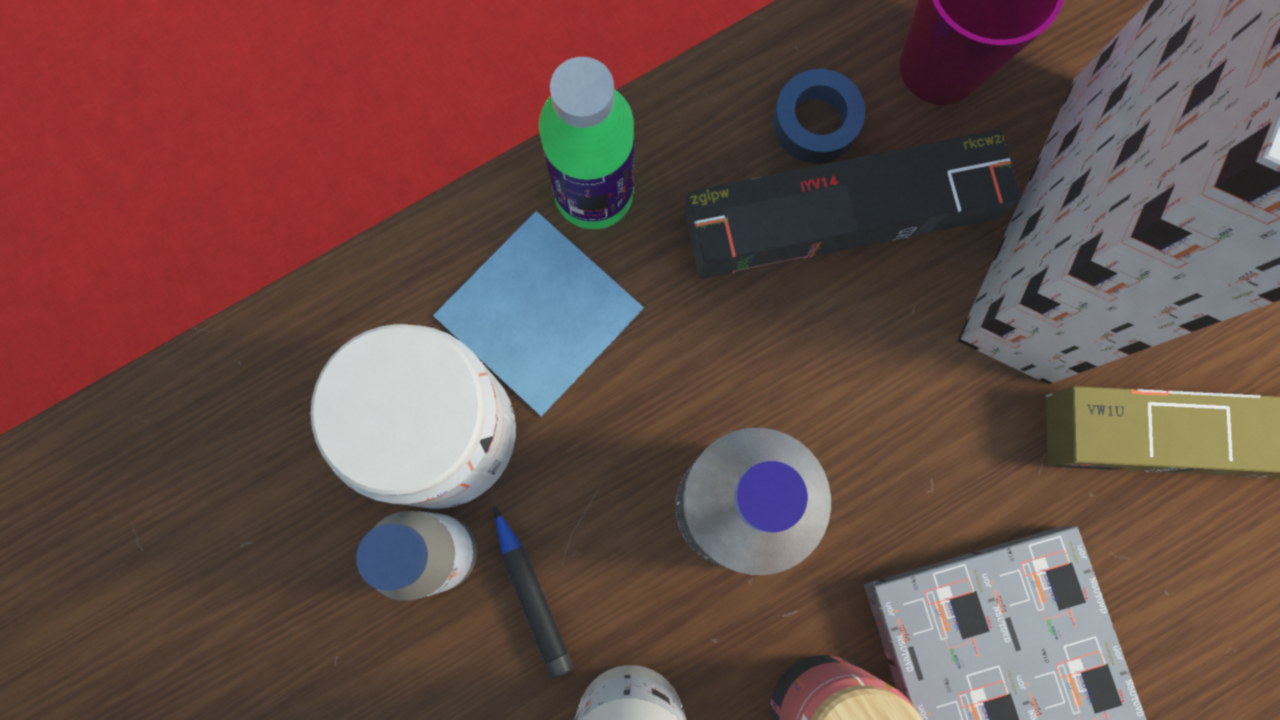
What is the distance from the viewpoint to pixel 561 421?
1.894 feet

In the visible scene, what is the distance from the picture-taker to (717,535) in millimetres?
447

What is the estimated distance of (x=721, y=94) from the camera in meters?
0.614

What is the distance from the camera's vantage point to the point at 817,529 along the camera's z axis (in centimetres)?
45.2

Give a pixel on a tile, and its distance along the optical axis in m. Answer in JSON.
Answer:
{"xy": [538, 313], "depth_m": 0.586}

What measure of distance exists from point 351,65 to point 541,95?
0.299 meters

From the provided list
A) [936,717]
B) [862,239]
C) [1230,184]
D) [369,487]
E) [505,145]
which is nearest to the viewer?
[1230,184]

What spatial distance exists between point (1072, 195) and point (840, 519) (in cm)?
21.6

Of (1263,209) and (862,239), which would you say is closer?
(1263,209)

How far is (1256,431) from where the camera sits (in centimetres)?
54.2

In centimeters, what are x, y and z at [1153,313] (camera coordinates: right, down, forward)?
(22.7, -2.1, 43.4)

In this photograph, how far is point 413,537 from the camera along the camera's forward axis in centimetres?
45.0

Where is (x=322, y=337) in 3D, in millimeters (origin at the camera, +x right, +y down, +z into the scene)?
(-189, -13, 585)

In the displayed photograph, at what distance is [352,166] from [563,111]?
1.122 metres

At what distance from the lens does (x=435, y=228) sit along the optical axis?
23.53 inches

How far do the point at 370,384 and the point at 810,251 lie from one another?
26.7 centimetres

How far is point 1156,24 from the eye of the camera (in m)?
0.491

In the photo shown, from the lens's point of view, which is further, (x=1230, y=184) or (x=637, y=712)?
(x=637, y=712)
